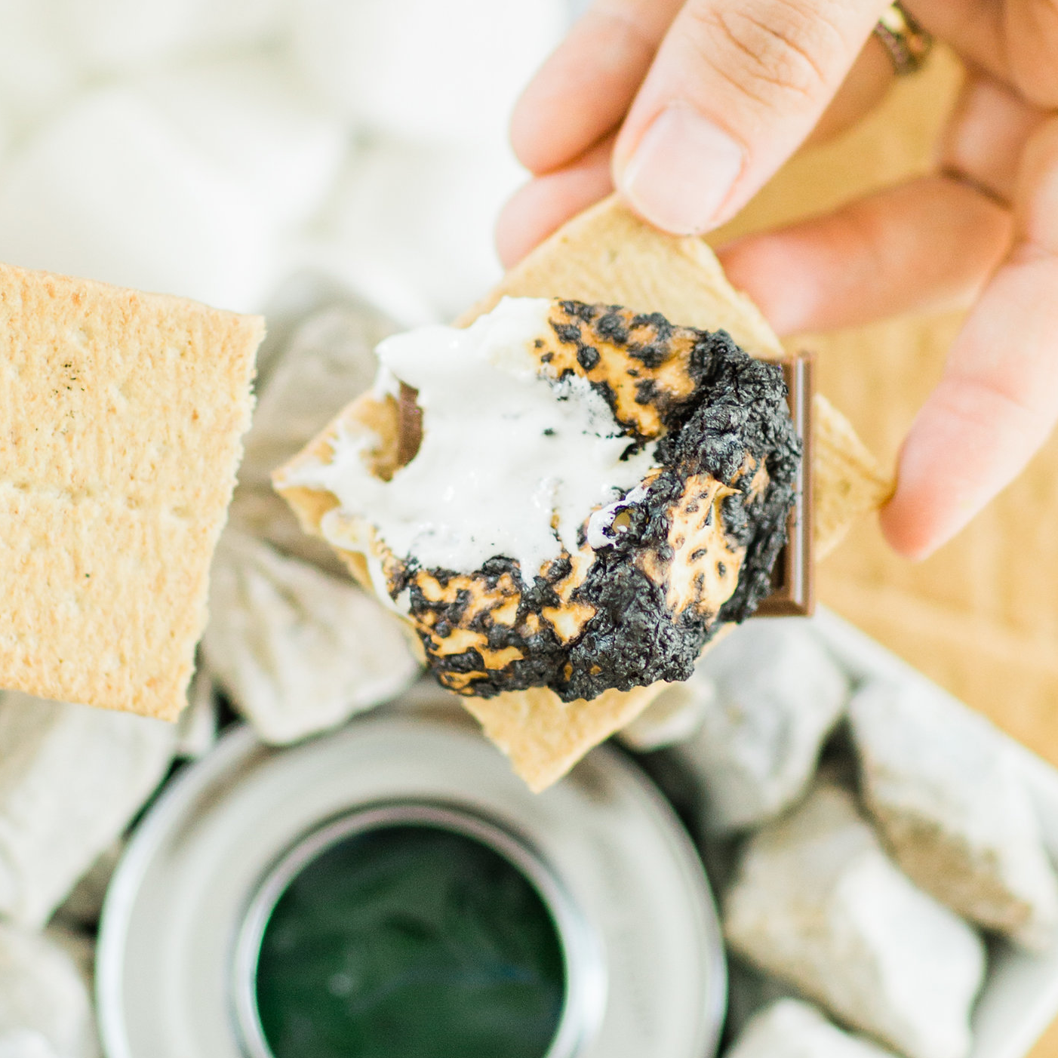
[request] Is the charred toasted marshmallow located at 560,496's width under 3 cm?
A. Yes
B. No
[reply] B
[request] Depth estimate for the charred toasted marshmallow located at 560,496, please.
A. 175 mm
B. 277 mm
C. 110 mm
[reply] B
